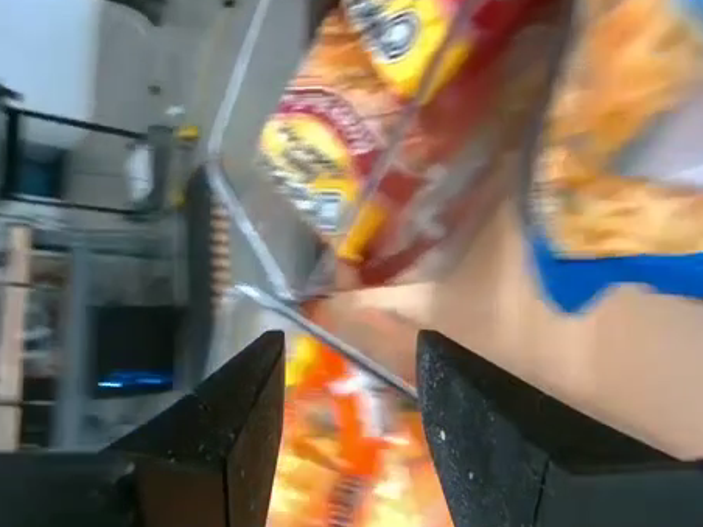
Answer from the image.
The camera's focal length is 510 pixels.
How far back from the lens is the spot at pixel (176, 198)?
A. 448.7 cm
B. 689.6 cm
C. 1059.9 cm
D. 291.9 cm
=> D
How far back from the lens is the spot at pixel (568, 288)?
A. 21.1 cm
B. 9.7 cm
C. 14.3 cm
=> C
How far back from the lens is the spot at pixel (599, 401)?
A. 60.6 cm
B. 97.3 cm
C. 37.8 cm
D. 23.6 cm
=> D
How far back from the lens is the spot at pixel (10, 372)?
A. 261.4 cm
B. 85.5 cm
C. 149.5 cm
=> A
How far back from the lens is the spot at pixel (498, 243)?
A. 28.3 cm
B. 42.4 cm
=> A
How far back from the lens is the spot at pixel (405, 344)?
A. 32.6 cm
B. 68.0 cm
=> A
